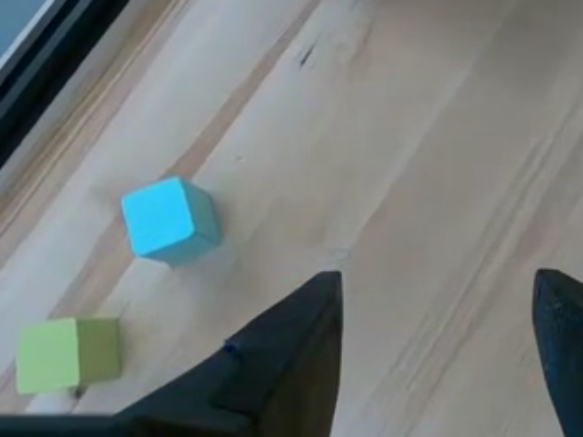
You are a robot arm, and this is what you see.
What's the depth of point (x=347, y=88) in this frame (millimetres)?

I'd estimate 286 millimetres.

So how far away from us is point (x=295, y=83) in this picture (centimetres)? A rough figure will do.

The depth is 29 centimetres.

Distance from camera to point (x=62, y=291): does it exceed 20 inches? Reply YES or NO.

NO

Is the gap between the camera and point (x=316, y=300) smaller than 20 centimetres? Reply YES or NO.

YES

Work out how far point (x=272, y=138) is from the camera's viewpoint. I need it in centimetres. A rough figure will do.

About 29 centimetres from the camera.

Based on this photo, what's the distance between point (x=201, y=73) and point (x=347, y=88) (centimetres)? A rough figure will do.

It comes to 8 centimetres.

